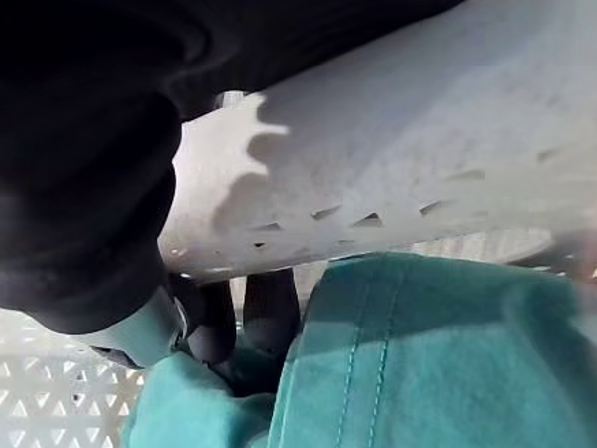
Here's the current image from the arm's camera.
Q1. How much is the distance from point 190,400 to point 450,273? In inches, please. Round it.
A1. 3 in

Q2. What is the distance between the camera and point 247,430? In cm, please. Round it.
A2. 11 cm

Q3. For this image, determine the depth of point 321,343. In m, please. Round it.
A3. 0.11 m

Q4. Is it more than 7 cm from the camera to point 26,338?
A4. yes

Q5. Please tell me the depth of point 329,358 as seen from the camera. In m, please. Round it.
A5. 0.10 m

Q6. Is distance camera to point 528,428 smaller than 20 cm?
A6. yes

